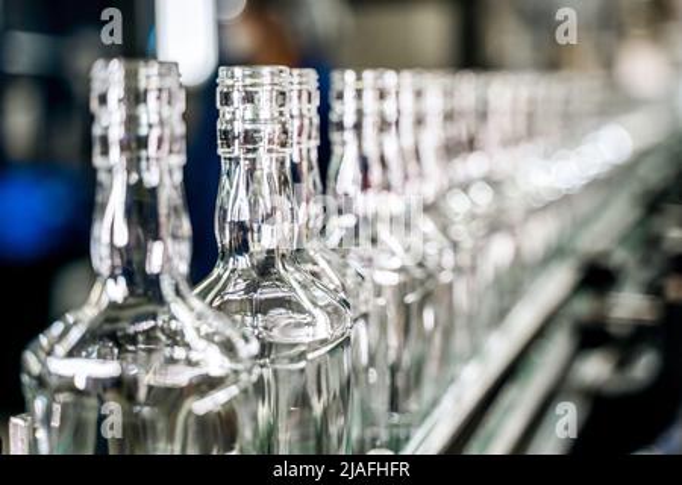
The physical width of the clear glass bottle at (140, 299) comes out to 77 mm.
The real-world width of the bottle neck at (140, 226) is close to 35 mm.
